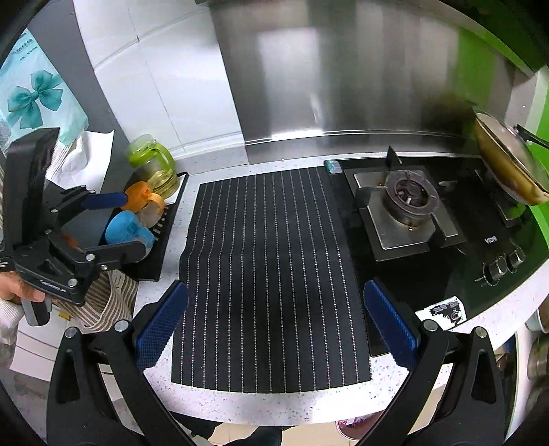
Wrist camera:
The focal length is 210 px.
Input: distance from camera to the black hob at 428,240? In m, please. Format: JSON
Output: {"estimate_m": 0.30}
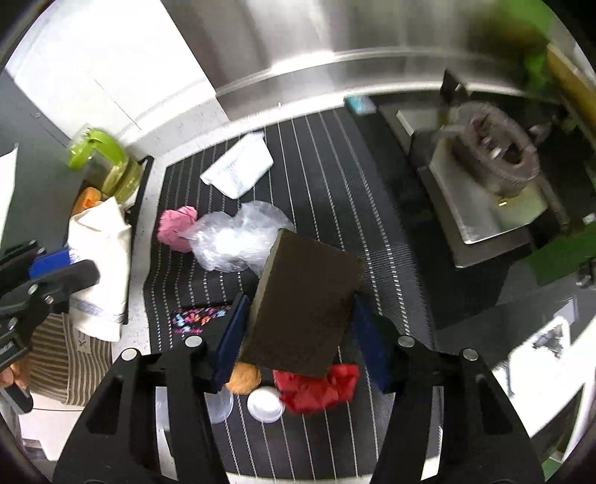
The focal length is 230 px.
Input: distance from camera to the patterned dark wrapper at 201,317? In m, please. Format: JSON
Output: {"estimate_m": 0.19}
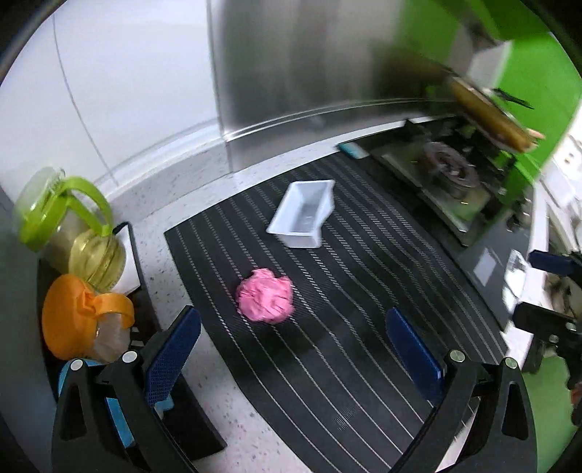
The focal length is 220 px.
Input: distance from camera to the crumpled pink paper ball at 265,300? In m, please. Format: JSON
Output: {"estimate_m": 0.18}
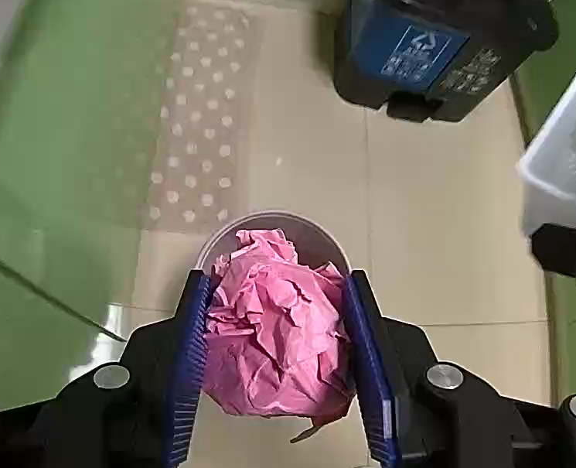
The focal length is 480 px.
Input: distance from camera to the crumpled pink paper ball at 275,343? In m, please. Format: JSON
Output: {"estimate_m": 0.10}
